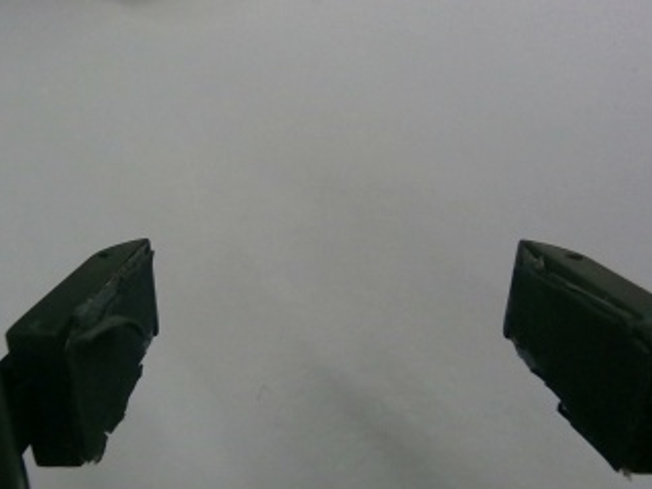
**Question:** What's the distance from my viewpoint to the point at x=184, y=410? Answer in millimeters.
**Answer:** Approx. 150 mm.

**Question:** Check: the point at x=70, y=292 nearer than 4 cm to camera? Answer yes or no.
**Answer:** No.

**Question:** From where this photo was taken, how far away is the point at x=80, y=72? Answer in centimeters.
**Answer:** Approx. 25.7 cm.

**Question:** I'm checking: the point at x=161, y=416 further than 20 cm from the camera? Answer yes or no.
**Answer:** No.

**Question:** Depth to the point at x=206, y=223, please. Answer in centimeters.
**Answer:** Approx. 19.6 cm.

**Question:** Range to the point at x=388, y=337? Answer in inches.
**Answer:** Approx. 6.6 in.

